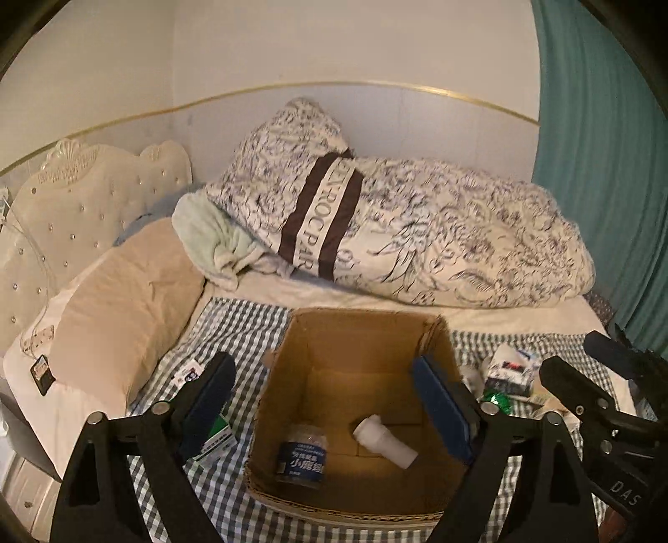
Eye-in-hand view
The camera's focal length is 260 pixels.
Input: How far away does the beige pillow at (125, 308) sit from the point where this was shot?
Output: Around 0.422 meters
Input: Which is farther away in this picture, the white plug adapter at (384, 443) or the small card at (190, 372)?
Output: The small card
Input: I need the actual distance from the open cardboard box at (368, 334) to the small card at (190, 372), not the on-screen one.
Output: Around 0.333 meters
